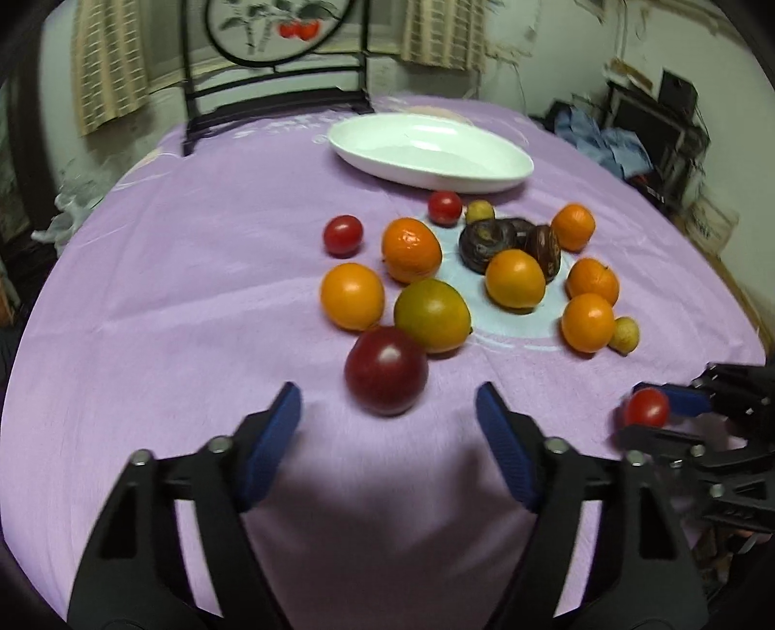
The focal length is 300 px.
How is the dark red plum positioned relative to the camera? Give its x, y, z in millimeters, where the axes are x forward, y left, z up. [118, 0, -25]
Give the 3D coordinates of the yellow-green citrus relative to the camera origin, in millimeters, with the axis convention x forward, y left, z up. [142, -22, -4]
